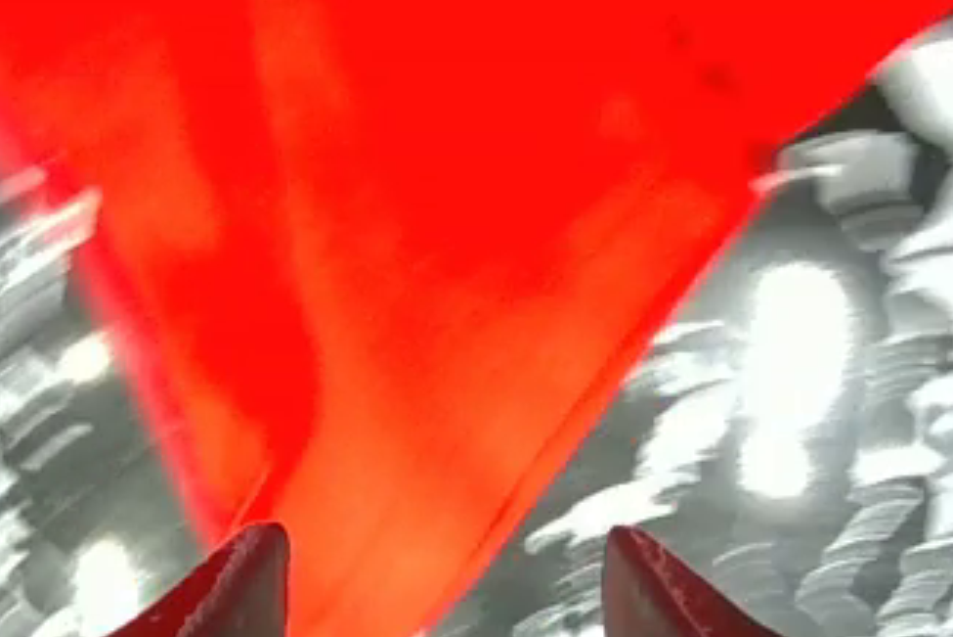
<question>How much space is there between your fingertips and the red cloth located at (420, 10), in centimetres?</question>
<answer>around 11.0 centimetres</answer>
